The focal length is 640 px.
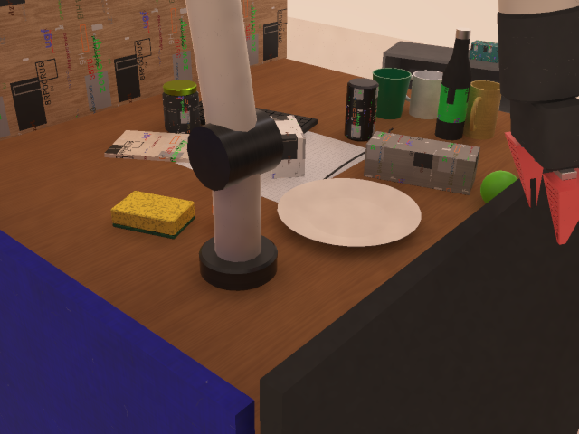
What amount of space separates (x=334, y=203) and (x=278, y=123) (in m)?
0.227

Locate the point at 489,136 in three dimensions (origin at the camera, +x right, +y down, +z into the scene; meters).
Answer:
(0.438, -0.177, 1.391)

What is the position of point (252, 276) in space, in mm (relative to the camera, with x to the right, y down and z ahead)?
(-50, 81, 874)

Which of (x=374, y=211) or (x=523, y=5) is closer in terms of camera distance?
(x=523, y=5)

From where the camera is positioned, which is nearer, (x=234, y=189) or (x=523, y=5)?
(x=523, y=5)

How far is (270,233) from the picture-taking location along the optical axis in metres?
1.023

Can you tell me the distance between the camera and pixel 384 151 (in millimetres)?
1176

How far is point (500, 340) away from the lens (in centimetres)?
78.1

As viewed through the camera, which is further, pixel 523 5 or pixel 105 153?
pixel 105 153

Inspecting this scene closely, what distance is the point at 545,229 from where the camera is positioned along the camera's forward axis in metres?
0.772

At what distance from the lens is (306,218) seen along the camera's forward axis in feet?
3.471

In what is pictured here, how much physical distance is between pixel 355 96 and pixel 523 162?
2.567 feet

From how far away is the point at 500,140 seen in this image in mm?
1388

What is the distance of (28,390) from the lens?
0.747 metres

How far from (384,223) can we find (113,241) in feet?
1.426

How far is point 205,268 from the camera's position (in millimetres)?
885

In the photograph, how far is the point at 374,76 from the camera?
4.793ft

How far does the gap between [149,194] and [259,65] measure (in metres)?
0.919

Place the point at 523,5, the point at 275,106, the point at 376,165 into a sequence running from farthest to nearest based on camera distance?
1. the point at 275,106
2. the point at 376,165
3. the point at 523,5

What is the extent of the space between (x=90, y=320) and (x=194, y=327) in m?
0.266

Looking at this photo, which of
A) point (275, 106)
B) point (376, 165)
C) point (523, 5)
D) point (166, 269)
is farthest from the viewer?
point (275, 106)

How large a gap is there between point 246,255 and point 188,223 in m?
0.194

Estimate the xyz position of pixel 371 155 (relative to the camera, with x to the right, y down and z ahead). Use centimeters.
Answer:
(15.3, -11.6, 119.0)
